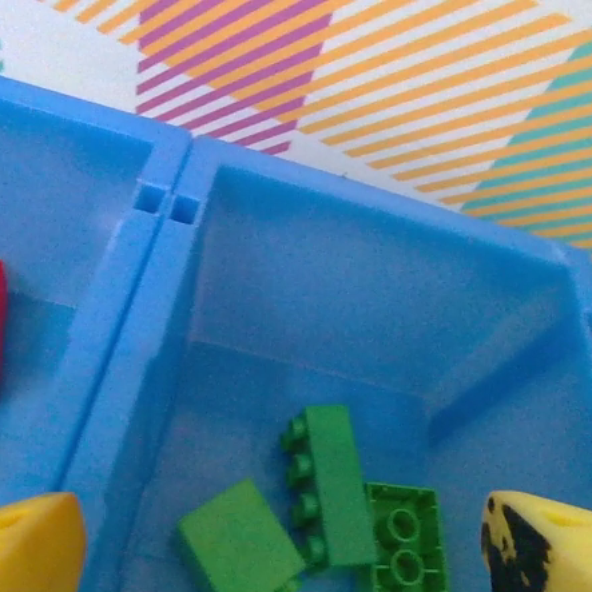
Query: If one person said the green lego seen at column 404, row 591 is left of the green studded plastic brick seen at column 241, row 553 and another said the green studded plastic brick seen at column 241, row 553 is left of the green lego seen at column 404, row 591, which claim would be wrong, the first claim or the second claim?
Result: The first claim.
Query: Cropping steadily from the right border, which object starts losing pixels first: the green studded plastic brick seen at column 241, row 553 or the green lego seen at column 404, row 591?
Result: The green lego.
